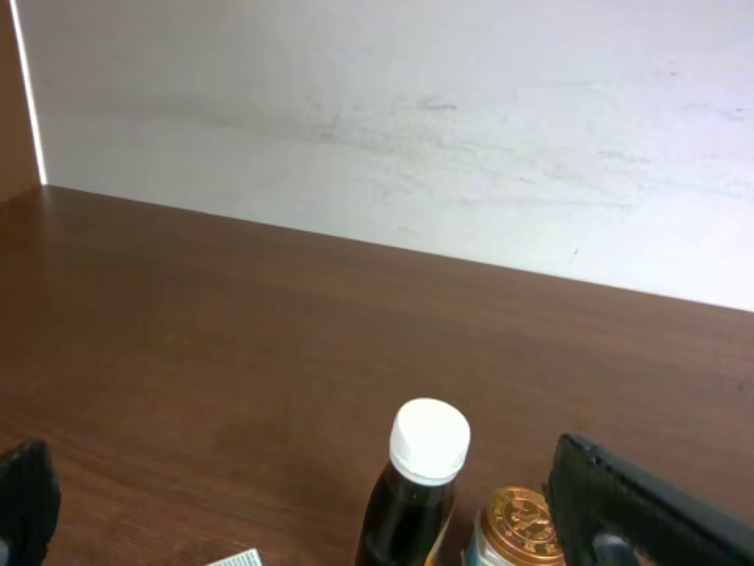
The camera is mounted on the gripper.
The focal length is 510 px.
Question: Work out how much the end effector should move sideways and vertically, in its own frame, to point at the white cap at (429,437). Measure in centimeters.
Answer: right 4.8 centimeters / down 7.0 centimeters

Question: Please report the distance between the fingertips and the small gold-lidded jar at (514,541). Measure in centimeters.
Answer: 18.1 centimeters

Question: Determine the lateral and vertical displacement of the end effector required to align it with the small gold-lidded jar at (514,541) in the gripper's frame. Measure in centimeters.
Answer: right 9.3 centimeters / down 13.1 centimeters

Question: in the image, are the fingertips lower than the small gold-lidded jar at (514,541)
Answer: no

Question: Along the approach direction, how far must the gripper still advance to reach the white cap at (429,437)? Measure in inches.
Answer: 3.2 inches

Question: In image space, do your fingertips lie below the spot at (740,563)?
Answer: no

